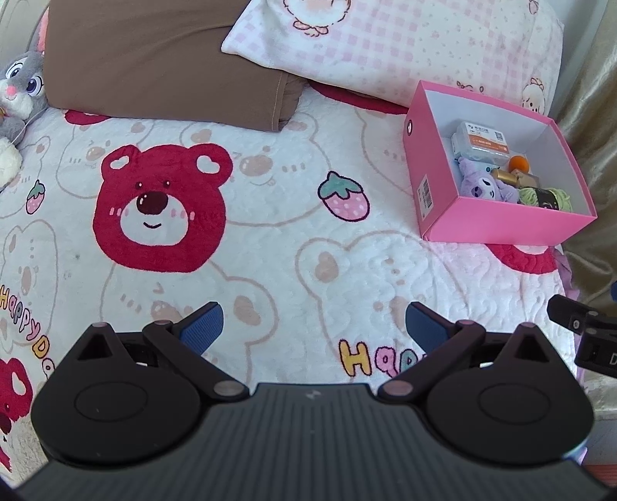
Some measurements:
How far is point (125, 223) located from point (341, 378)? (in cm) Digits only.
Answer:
35.4
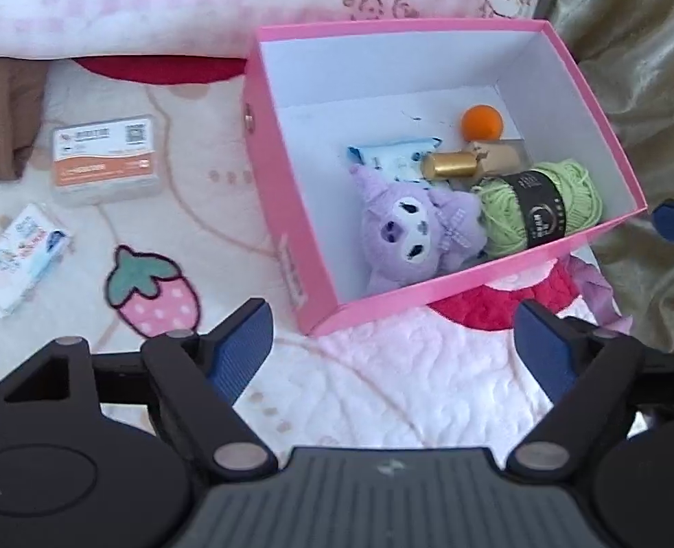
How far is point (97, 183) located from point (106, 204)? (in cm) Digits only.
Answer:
2.9
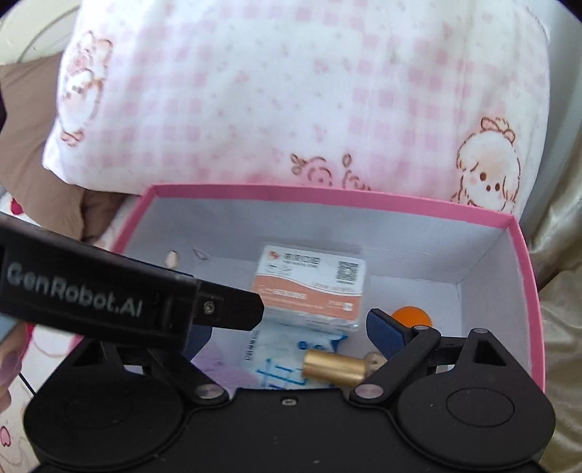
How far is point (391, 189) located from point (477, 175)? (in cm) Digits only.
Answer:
9.3
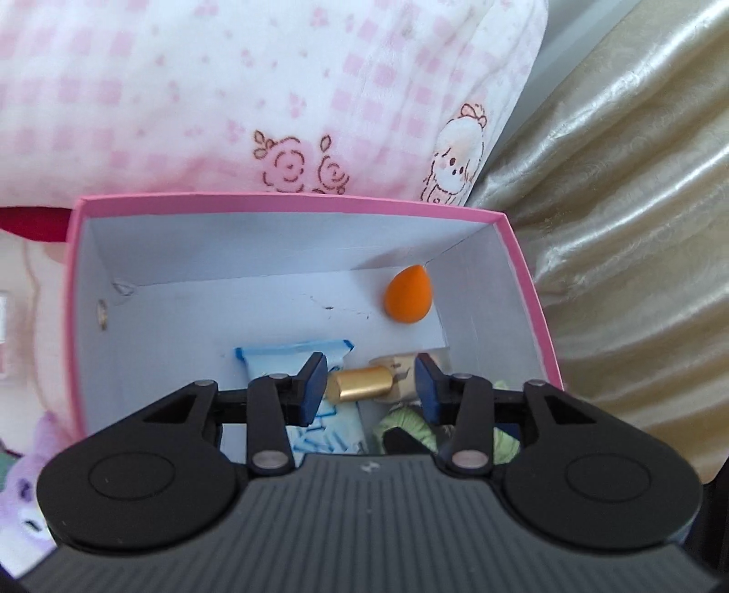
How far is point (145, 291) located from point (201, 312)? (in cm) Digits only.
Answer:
4.5
